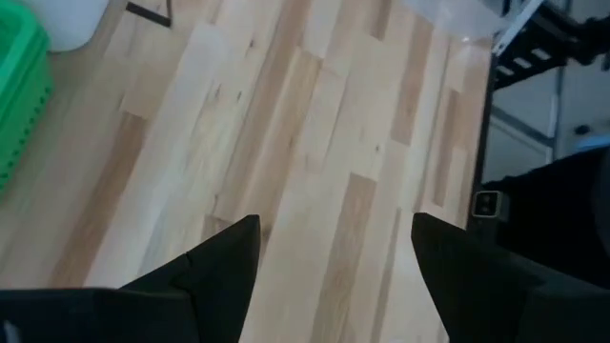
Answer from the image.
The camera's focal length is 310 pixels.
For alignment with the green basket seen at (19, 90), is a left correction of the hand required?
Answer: Yes
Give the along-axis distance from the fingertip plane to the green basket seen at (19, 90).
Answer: 6.0 inches
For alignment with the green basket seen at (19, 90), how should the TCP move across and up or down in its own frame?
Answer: Left by 9.4 inches / up by 1.4 inches
